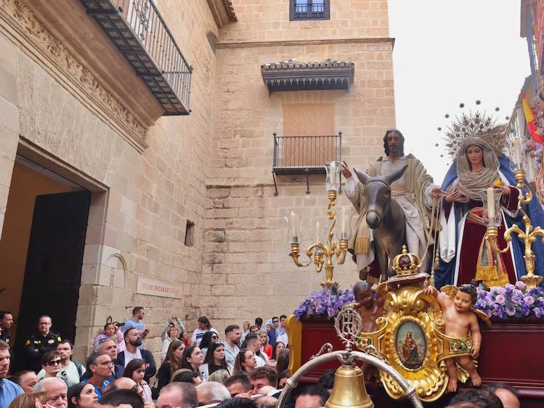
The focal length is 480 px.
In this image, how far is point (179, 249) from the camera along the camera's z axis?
11403 millimetres

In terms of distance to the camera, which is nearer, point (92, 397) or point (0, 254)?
point (92, 397)

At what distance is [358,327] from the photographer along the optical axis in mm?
3054

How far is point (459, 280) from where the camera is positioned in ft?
13.2

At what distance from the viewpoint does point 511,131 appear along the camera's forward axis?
11.6 meters

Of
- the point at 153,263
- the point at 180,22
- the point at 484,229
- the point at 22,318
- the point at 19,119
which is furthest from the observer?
the point at 180,22

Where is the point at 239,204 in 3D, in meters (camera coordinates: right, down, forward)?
(-0.82, 0.02, 13.33)

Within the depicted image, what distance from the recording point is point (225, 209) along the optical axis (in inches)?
526

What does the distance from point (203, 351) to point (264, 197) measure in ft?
19.3

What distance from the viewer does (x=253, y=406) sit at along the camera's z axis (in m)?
2.19

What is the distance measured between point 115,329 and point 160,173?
4048 mm

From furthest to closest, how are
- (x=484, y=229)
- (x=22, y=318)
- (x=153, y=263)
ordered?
(x=153, y=263)
(x=22, y=318)
(x=484, y=229)

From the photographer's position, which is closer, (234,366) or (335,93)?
(234,366)

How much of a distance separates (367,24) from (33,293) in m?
11.5

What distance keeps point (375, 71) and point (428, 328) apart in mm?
12122

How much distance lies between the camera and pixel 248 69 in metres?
14.6

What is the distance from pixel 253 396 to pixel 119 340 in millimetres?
4474

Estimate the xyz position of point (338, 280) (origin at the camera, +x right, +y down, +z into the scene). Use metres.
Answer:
(1.74, 1.96, 12.01)

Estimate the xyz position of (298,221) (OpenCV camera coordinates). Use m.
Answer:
(0.28, 0.18, 4.86)

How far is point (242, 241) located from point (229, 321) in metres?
2.11

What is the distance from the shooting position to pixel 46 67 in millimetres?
6833

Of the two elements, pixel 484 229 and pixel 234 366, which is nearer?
pixel 484 229

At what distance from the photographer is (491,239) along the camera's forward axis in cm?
316
